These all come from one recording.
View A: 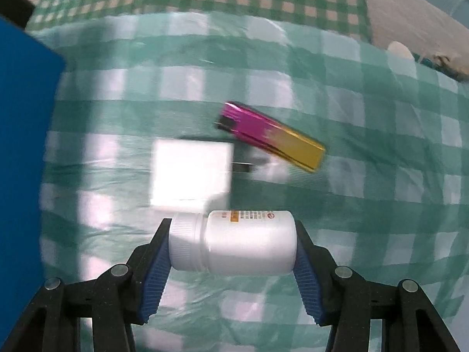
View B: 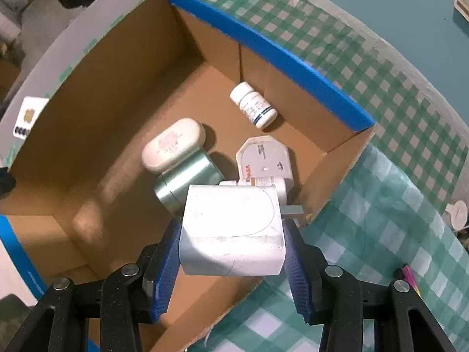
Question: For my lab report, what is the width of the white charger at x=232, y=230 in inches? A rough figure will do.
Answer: 2 inches

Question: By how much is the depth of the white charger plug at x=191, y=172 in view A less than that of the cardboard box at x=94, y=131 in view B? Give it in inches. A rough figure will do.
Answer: 4 inches

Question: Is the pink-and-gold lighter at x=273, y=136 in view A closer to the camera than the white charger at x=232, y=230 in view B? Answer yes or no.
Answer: no

